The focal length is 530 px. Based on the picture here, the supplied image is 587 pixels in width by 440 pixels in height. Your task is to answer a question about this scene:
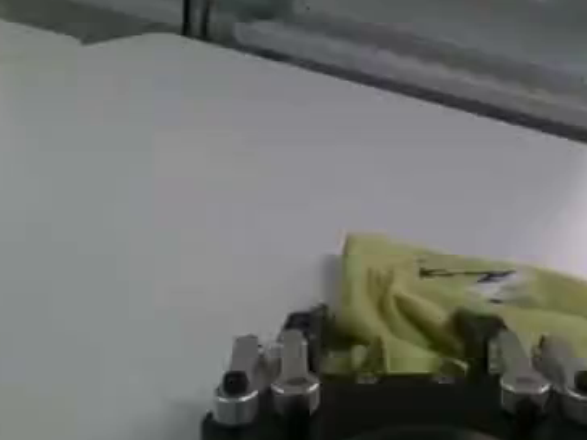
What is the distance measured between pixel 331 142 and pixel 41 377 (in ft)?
0.838

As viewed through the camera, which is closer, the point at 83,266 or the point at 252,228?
the point at 83,266

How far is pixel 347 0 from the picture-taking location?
1388mm

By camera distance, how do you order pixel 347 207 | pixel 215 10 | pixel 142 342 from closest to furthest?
pixel 142 342, pixel 347 207, pixel 215 10

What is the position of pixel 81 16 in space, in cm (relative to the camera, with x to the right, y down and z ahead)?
(-60.5, -58.8, 159.6)

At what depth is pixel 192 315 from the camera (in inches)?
8.57

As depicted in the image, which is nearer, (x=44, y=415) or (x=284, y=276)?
(x=44, y=415)

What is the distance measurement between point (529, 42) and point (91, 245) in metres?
1.344

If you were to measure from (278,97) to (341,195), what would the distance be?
0.171m

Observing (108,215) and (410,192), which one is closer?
(108,215)

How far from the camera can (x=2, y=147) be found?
0.316m

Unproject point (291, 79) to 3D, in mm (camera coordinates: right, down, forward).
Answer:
(-1, -134, 510)

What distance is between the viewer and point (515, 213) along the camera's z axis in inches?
12.90

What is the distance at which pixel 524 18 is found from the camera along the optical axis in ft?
4.186

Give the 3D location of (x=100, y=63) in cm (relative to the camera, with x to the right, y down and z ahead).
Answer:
(-16.2, -13.4, 47.3)

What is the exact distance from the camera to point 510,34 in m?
1.301

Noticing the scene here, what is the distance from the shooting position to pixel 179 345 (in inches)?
7.99

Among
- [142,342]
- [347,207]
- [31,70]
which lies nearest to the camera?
[142,342]

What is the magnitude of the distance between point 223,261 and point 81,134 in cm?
15.5

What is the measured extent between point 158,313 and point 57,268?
49 millimetres

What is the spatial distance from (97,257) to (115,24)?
151.2 centimetres

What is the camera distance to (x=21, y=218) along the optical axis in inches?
10.15

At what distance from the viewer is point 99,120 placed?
0.368 m
